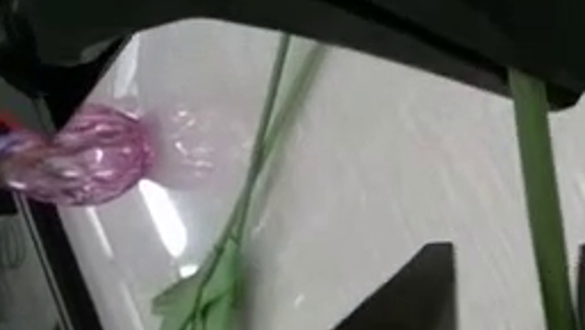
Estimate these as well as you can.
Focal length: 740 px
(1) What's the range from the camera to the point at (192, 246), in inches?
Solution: Somewhere near 18 in.
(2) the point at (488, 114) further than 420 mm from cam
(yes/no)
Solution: no
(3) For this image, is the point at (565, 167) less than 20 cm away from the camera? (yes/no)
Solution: no
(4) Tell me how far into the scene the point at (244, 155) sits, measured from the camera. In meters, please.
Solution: I'd estimate 0.40 m.
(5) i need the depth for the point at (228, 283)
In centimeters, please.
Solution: I'd estimate 40 cm.
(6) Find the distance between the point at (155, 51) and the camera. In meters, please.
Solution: Its depth is about 0.46 m.
